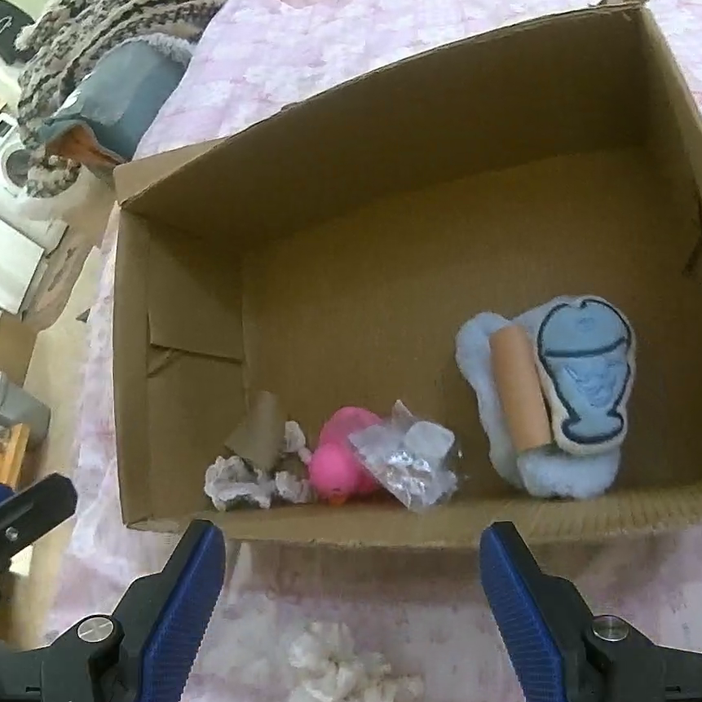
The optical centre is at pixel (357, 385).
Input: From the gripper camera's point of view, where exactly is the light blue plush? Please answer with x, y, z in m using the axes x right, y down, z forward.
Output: (0.078, -0.001, 0.184)
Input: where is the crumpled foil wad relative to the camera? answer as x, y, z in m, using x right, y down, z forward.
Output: (-0.065, 0.044, 0.289)
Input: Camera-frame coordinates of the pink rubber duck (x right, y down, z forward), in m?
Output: (-0.004, 0.029, 0.248)
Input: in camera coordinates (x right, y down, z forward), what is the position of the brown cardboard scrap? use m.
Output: (-0.055, 0.018, 0.294)
